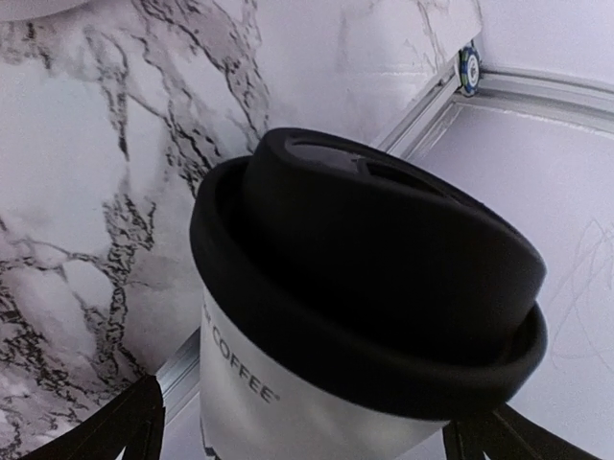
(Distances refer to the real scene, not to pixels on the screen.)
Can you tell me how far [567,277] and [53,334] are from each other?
21.6 cm

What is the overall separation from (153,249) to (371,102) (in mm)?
101

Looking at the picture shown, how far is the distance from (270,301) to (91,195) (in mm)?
54

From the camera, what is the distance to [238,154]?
0.096 m

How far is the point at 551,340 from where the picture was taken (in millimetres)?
117

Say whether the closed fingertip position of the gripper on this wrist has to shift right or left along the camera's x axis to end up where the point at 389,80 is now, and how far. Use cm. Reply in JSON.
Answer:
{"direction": "right", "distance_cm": 3.9}

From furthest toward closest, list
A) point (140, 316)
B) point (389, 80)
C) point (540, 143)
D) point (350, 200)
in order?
point (540, 143), point (389, 80), point (140, 316), point (350, 200)

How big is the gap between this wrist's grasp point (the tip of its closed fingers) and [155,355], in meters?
0.049

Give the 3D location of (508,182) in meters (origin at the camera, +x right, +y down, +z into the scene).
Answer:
(0.138, -0.030, 0.186)

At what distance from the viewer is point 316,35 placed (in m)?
0.100

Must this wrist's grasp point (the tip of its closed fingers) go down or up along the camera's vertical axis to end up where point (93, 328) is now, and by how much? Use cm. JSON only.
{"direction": "up", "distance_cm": 2.3}

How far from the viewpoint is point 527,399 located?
0.349 ft

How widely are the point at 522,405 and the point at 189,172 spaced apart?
15.8 centimetres

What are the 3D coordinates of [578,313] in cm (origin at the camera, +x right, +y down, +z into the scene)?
(13.6, 4.2, 11.8)

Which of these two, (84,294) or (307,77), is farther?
(307,77)

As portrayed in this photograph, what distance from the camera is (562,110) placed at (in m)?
0.194

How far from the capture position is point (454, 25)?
0.517 feet

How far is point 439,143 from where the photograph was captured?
23.4 cm

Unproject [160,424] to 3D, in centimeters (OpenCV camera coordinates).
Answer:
(-4.4, 6.3, 8.7)

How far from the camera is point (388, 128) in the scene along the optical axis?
148 mm

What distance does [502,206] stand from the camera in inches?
6.96

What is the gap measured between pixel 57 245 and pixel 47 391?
48 mm

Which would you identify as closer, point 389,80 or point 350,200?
point 350,200

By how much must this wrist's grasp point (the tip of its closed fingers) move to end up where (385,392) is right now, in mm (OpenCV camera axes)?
(12, -26, -47)

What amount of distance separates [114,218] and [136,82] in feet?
0.115

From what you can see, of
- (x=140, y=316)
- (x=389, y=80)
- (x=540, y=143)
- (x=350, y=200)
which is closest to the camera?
(x=350, y=200)

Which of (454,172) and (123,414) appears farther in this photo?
(454,172)
